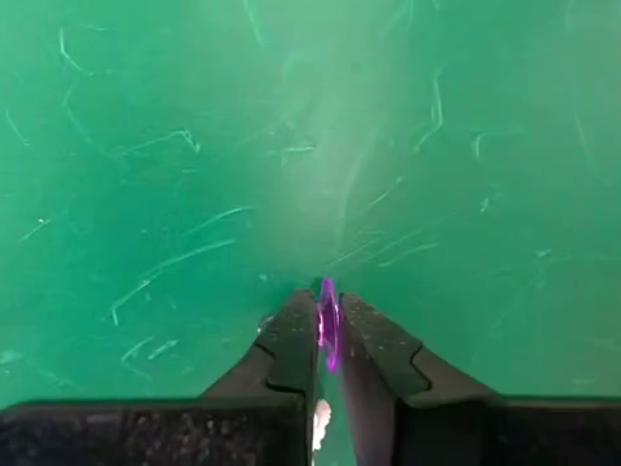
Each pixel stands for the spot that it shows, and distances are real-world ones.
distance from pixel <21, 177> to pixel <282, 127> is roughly 0.06 m
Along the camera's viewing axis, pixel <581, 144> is 0.13 m out.
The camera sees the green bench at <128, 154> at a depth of 0.10 m.
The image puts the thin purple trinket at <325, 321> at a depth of 0.09 m.
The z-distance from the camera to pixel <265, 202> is 0.11 m.
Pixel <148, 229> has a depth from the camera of 0.10 m.
